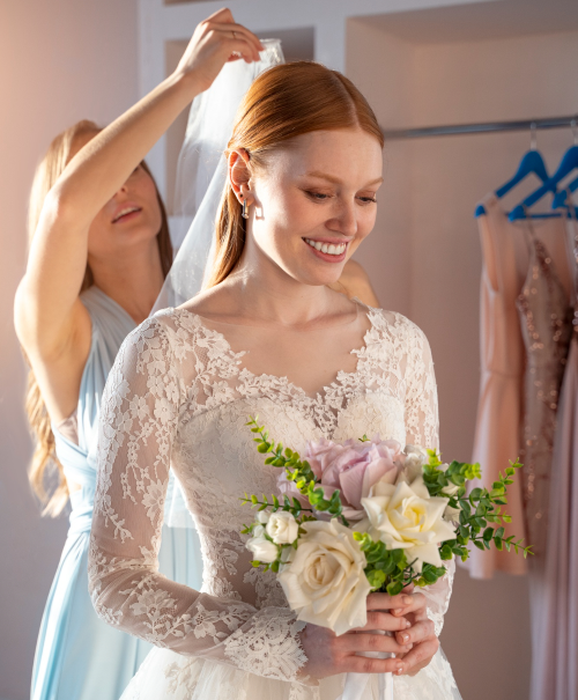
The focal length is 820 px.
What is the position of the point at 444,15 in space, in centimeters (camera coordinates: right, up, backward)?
(42, 90, -221)

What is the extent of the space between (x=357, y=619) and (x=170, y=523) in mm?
844

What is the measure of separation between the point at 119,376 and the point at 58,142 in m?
0.94

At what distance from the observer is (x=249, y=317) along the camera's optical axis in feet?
4.48

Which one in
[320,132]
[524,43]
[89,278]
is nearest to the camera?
[320,132]

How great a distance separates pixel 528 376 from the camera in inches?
86.8

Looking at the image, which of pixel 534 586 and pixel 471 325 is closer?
pixel 534 586

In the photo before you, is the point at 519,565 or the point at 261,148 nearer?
the point at 261,148

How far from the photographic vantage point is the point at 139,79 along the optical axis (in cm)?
248

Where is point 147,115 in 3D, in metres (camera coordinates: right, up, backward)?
(-0.29, 0.48, -1.67)

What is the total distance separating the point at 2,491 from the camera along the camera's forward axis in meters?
2.18

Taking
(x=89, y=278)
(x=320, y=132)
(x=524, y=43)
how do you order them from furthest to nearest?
(x=524, y=43) > (x=89, y=278) > (x=320, y=132)

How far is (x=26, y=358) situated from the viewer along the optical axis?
80.1 inches

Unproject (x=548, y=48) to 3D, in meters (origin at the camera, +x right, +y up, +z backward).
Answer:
(0.77, 0.89, -2.43)

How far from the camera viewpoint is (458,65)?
2.56m

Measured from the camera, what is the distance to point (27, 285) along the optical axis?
1.75m

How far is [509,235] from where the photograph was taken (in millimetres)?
2260

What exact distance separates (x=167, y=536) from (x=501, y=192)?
1293mm

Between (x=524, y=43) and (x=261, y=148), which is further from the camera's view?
(x=524, y=43)

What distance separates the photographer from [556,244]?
2.24m

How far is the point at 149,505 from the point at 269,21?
1581 millimetres

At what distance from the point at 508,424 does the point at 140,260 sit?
1.08 meters

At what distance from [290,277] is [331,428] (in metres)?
0.26
